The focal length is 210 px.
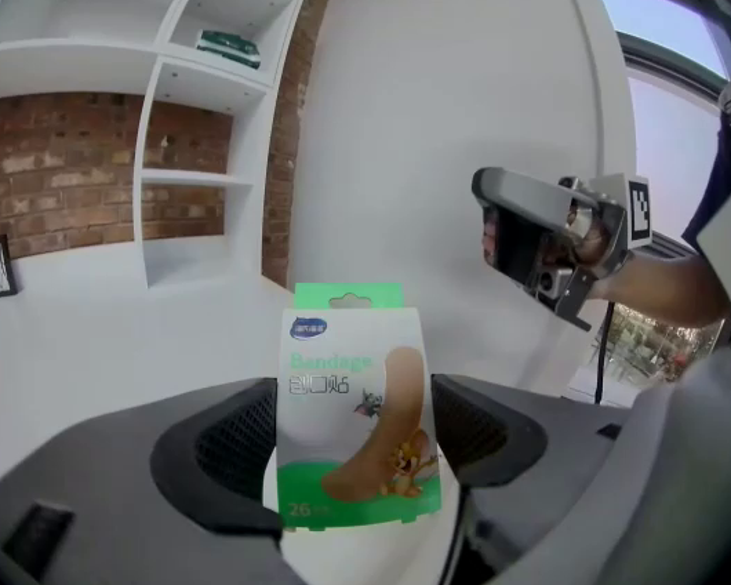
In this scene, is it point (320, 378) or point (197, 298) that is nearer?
point (320, 378)

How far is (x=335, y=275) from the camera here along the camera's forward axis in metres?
0.828

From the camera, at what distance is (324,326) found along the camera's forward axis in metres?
0.099

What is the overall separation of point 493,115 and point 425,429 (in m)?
0.681

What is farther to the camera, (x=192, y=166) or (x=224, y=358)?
(x=192, y=166)

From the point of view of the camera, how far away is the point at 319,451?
0.242 feet

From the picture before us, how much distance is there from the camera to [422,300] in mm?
655

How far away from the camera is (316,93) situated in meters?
0.664

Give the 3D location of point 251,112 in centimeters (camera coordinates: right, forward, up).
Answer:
(-31.5, 40.9, 49.6)

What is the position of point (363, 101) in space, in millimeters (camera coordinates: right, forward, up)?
(-1, 571, 681)

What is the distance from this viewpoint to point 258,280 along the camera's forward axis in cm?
50.7

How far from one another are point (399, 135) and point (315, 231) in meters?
0.492

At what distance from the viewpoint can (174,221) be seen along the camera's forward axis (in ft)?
1.720

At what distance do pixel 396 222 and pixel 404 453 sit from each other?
63.2 cm

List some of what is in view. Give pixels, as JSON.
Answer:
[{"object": "brick wall", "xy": [36, 174]}, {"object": "dark green packet", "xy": [232, 48]}]

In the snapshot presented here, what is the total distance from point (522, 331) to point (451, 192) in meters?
0.435

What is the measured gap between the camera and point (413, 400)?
3.45 inches
